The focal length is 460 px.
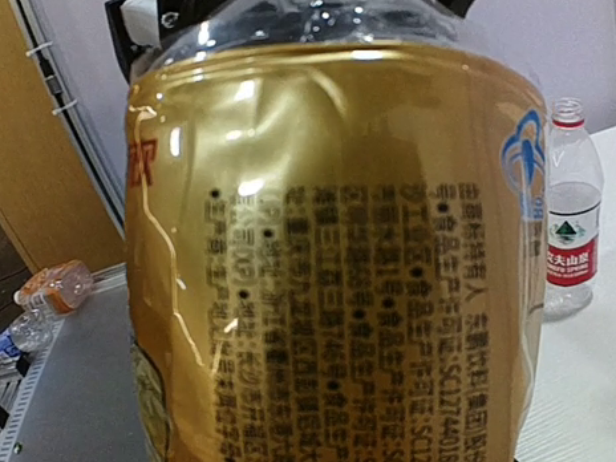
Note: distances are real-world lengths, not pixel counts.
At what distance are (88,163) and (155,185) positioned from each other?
2.588ft

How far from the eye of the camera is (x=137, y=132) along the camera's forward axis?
0.061 m

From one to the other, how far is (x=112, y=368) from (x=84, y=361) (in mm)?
73

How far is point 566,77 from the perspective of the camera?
76.9 cm

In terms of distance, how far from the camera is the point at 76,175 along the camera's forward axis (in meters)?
1.425

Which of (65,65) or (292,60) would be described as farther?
(65,65)

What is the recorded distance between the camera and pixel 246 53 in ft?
0.179

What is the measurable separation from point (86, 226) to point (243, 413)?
66.25 inches

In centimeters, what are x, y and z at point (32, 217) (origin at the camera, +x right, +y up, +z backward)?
(-102.9, 4.8, -149.7)

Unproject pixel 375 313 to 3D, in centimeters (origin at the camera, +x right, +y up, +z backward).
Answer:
(0.8, -1.0, -5.2)

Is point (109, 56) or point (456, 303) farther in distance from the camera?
point (109, 56)

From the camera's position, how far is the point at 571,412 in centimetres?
34.8

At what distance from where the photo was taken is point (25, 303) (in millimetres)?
780

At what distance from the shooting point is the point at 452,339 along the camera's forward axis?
5.3cm

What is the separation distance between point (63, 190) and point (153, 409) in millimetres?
1635

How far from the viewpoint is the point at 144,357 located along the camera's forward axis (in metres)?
0.061

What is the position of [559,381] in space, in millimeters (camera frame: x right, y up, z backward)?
(242, -146, -379)

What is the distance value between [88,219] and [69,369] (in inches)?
39.51

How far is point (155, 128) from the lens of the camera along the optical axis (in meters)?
0.058

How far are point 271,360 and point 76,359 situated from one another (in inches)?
29.23

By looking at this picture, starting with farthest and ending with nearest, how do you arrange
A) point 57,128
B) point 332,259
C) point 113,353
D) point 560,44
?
point 57,128, point 560,44, point 113,353, point 332,259

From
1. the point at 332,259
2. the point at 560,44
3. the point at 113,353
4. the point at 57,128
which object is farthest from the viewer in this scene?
the point at 57,128

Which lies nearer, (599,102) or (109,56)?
(109,56)
